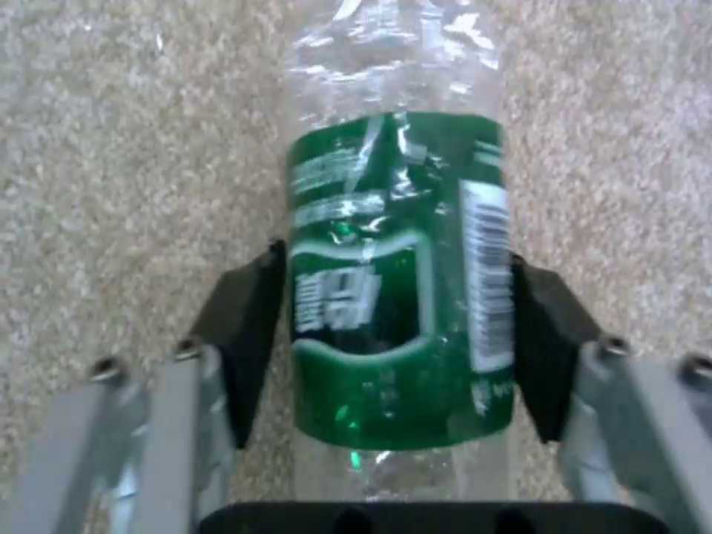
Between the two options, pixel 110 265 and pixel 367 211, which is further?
pixel 110 265

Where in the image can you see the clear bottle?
(397, 274)

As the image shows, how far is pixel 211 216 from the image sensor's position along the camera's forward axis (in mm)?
128

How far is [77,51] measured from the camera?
12.9 cm

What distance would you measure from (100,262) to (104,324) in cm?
1.6

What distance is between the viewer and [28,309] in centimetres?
11.4

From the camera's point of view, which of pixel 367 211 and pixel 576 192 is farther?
pixel 576 192

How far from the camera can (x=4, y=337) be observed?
11.2 centimetres

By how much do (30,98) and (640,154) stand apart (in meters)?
0.248

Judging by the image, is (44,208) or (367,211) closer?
(367,211)

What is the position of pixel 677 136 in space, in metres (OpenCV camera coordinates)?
(0.154, -0.047, 0.171)

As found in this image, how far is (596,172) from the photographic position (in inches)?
6.34

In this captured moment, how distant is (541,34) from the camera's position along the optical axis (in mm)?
165

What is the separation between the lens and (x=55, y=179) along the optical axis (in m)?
0.121

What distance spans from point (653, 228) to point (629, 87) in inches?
2.03

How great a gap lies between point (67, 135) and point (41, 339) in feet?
0.172

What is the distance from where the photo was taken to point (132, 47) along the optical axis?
0.131 metres

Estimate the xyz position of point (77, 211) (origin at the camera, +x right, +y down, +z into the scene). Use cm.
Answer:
(-9.4, -1.4, 12.0)
